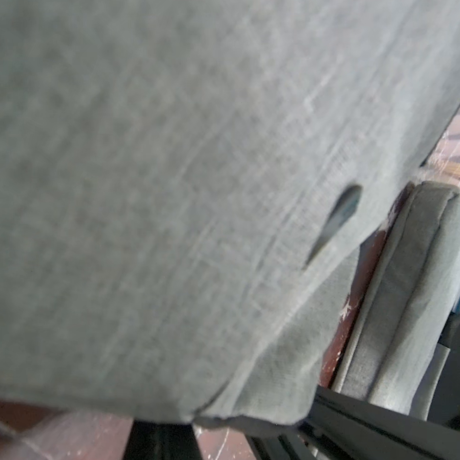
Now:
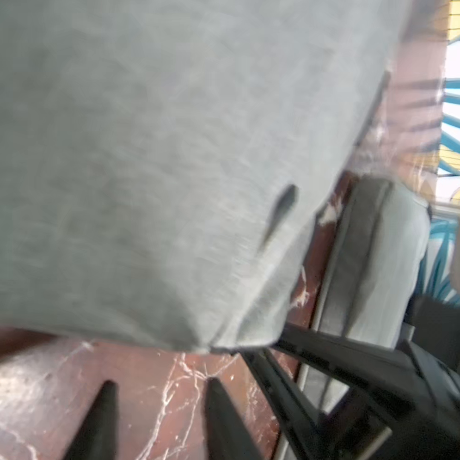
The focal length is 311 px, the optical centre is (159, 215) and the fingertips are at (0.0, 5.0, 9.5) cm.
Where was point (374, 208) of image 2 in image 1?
[435, 220]
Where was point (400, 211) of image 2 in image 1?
out of view
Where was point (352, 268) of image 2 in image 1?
[402, 283]
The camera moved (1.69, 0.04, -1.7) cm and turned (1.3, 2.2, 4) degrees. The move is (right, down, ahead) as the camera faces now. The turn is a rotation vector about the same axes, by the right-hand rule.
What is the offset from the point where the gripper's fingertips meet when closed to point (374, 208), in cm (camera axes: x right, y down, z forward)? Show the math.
In image 1: (435, 220)
Lens distortion: small
Without the rotation = (435, 220) rotated by (-1.3, -2.2, -4) degrees = (414, 209)
Parallax in x = 414 - 374 = 40 px
Pixels from centre = 414 - 159 = 255 px
Depth = (focal length * move right - pixels from centre * move ahead) / parallax = (311 * 1.69 - 255 * (-1.7)) / 40 = (525.59 - (-433.5)) / 40 = 959.09 / 40 = 24.0 cm
Right of the camera = (x - centre x) * depth / focal length = (374 - 159) * 24.0 / 311 = 16.6 cm
Down from the camera = (y - centre y) * depth / focal length = (208 - 215) * 24.0 / 311 = -0.5 cm
From the fingertips = (right, down, depth) - fingertips = (16.6, -0.5, 24.0) - (0.0, 5.0, 9.5) = (16.6, -5.5, 14.5) cm
Between the fingers? no
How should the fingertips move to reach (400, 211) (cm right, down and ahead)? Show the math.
In image 1: out of view, so can't triangulate
Depth by eye: about 25.7 cm
Right of the camera = (x - centre x) * depth / focal length = (400 - 159) * 25.7 / 311 = 19.9 cm
Down from the camera = (y - centre y) * depth / focal length = (211 - 215) * 25.7 / 311 = -0.3 cm
From the fingertips = (right, down, depth) - fingertips = (19.9, -0.3, 25.7) - (0.0, 5.0, 9.5) = (19.9, -5.3, 16.2) cm
Between the fingers? no
